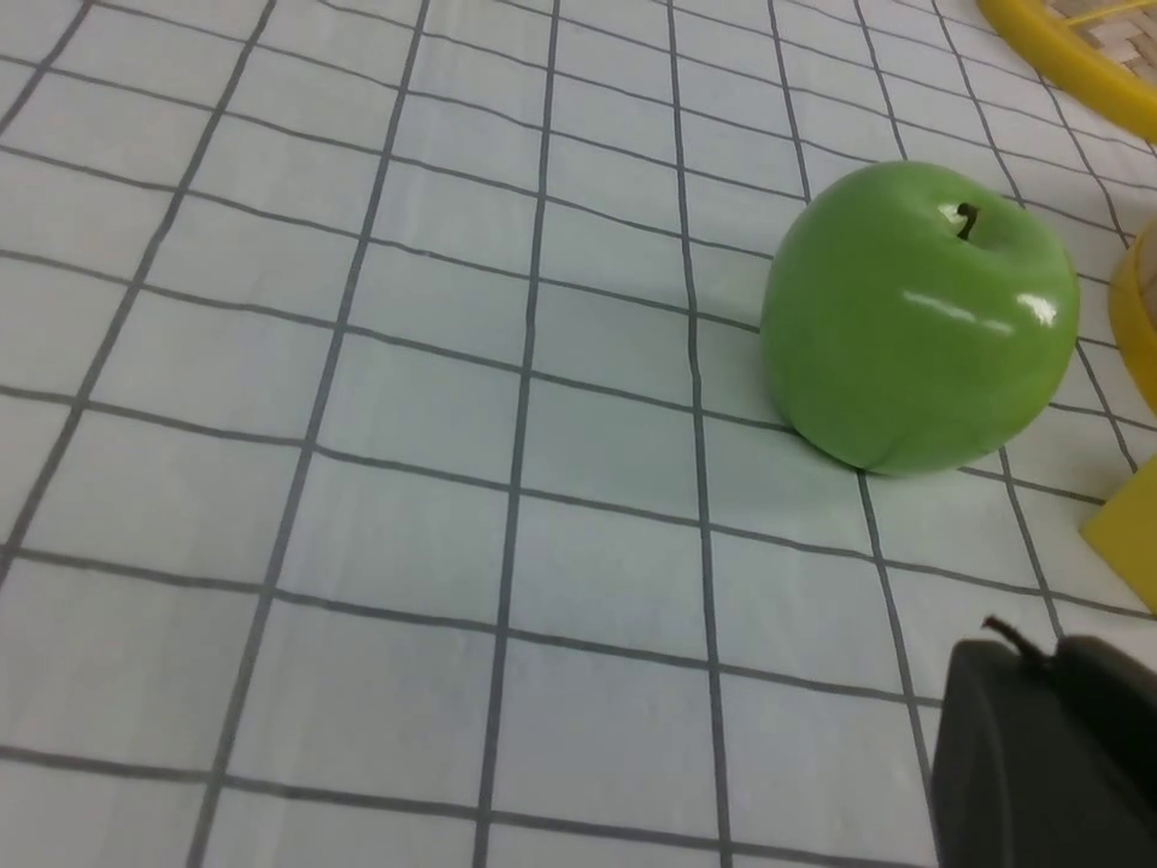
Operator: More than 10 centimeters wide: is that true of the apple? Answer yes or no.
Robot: no
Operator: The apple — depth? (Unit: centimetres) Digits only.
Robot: 25.4
